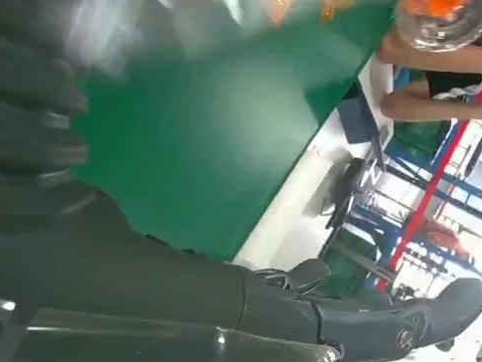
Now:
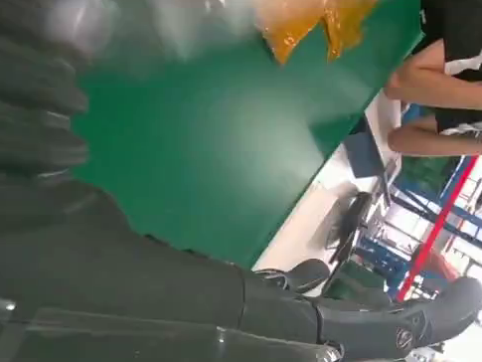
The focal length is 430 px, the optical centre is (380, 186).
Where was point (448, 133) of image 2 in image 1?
[440, 98]
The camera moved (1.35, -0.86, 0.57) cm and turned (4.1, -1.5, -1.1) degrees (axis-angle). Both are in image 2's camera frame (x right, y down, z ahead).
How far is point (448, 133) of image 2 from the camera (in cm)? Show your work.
Match in image 1: (440, 98)
Lens distortion: small
Corrected for the turn = (440, 98) rotated by (-4.1, 1.5, 1.1) degrees = (452, 131)
Shift in x = 452 − 448 = 4 px, too small to triangulate
Estimated depth ≈ 112.9 cm
